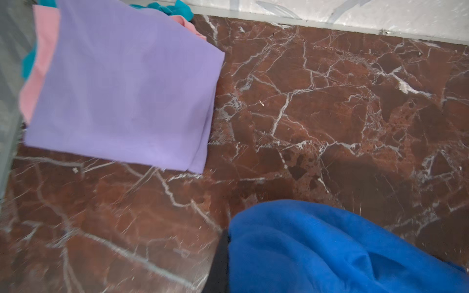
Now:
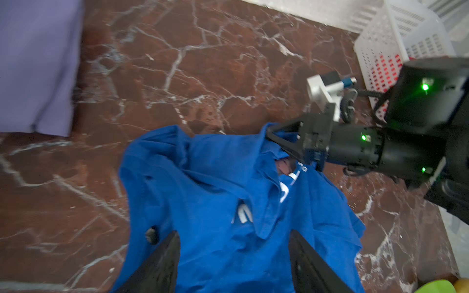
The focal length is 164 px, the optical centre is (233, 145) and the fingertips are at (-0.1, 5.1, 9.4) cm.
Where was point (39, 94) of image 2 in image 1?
[194, 145]
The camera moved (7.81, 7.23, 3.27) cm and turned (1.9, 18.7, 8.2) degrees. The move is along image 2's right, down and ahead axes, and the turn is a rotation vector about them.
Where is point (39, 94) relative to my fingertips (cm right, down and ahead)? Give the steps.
In image 1: (194, 145)
Lens distortion: small
With the camera's turn undone = (194, 145) rotated by (-1.9, -18.7, -8.2) degrees = (131, 162)
Disparity in x = 131 - 39 = 92 px
Pixels from centre = 131 - 233 = -102 px
Depth = (focal length · move right - pixels from centre · move ahead) / disparity = (164 · 7.81 - (-102) · 3.27) / 92 = (1280.84 - (-333.54)) / 92 = 1614.38 / 92 = 17.5 cm
Right of the camera ≈ -20.7 cm
Down from the camera ≈ -5.2 cm
From the fingertips = (right, down, depth) - fingertips = (-20.7, -5.2, 17.5) - (-0.1, 5.1, 9.4) = (-20.6, -10.3, 8.1) cm
Would closing now pinch that exact spot? no
